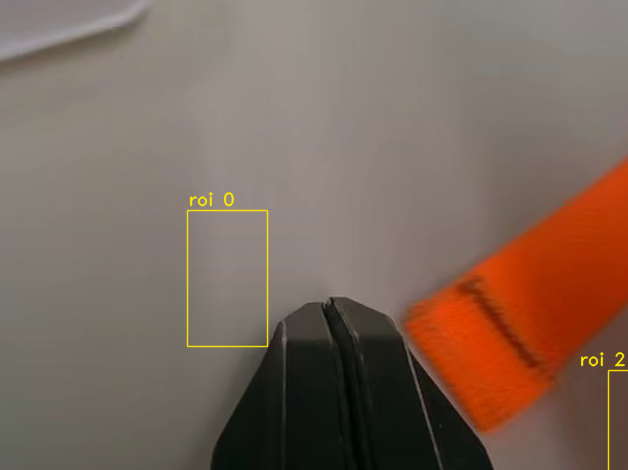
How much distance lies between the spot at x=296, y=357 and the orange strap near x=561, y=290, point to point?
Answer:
59 mm.
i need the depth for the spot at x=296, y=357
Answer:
72 mm.
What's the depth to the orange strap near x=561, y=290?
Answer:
105 mm.
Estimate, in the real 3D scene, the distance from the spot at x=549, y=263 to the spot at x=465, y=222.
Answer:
17 mm.
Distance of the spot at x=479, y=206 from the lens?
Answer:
111 mm.
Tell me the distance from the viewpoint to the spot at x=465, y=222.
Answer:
109 mm.
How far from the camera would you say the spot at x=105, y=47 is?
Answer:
115 mm.
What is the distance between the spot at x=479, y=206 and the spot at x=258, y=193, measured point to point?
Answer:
43 mm.
